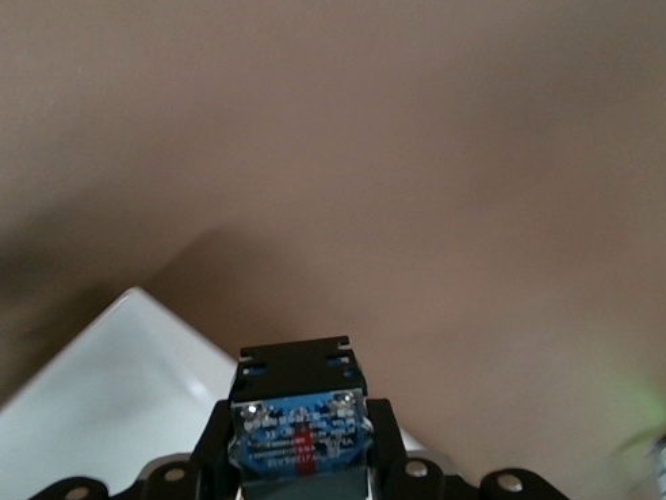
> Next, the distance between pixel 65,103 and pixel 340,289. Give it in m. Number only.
0.24
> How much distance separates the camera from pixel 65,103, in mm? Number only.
341
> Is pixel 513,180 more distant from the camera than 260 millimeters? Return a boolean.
True
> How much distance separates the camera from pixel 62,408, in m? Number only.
0.35
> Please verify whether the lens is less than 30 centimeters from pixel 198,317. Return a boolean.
False
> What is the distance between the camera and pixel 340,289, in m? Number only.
0.44
